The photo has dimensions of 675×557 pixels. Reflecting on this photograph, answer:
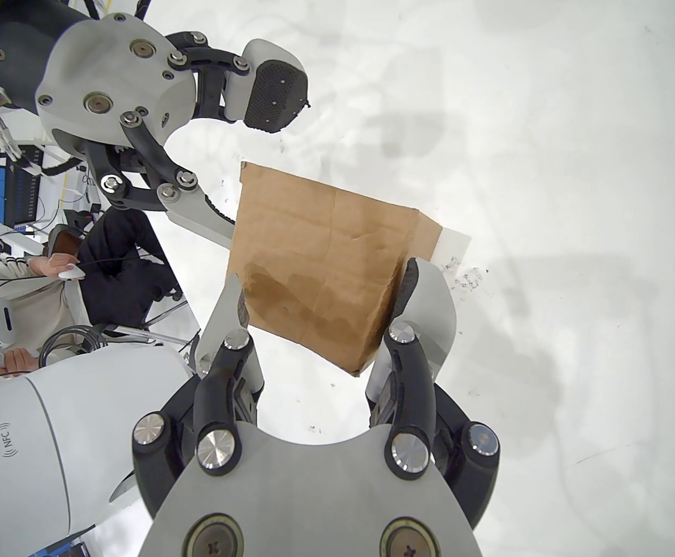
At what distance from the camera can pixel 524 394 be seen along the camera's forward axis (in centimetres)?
15.7

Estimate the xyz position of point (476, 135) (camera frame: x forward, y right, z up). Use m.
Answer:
(0.155, 0.085, 0.088)

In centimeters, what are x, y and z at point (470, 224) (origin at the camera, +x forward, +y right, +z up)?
(16.3, 8.3, 3.4)

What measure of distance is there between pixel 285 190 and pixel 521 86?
150 mm

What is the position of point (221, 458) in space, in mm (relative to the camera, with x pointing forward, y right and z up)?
(56, -26, -40)

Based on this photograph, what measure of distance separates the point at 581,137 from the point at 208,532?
0.703 ft

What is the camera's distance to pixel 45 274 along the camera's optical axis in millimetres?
792

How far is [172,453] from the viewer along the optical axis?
6.6 centimetres

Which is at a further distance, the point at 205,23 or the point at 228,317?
the point at 205,23

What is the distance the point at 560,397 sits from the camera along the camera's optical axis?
0.148 meters

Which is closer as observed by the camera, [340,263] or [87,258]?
[340,263]

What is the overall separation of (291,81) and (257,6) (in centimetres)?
17.8

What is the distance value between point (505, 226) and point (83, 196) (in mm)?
3100

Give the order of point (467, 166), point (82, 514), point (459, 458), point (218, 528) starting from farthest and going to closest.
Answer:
point (82, 514)
point (467, 166)
point (459, 458)
point (218, 528)

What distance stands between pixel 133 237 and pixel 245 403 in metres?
1.075

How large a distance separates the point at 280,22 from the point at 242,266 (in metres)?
0.248

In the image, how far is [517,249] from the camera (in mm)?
152

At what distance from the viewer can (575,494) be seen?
0.146 metres

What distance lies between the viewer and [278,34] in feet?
0.728

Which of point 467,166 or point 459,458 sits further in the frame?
point 467,166

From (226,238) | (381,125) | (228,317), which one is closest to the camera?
(228,317)

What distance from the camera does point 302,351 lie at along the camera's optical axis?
247 mm

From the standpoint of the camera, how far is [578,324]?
5.52 inches
